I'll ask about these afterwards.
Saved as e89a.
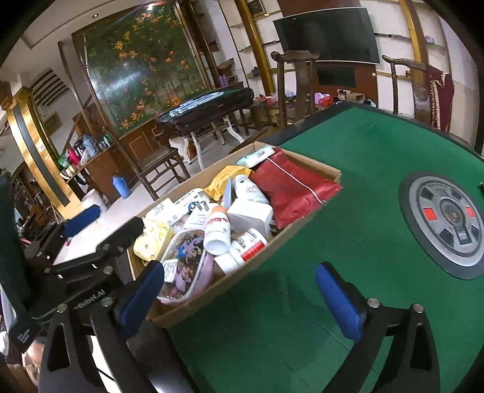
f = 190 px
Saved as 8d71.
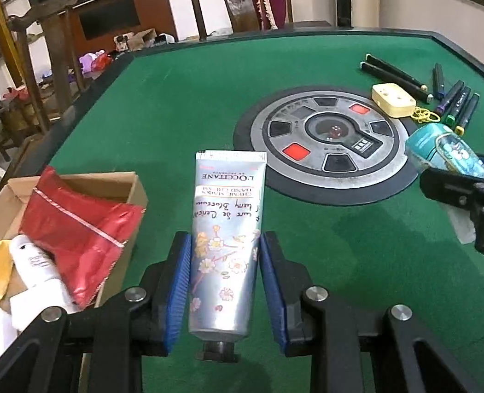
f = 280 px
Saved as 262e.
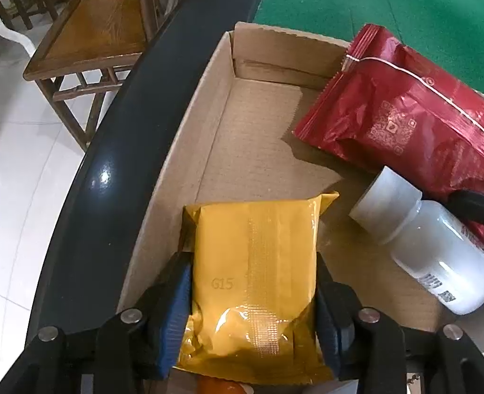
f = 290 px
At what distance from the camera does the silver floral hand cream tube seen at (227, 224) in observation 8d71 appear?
4.8in
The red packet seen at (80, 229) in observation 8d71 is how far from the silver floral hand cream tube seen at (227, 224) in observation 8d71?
5.3in
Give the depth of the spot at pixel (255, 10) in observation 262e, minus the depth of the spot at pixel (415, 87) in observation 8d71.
-5.2in
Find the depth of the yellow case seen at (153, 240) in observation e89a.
9.2in
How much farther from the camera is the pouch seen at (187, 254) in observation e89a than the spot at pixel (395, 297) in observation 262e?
3.1in
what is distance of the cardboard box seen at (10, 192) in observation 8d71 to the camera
10.7in
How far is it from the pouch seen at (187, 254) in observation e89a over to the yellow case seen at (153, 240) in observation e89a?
2.7in
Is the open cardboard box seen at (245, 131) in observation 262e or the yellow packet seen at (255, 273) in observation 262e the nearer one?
the yellow packet
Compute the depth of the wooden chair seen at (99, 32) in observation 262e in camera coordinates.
24.4in
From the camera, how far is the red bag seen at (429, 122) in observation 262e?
4.4in
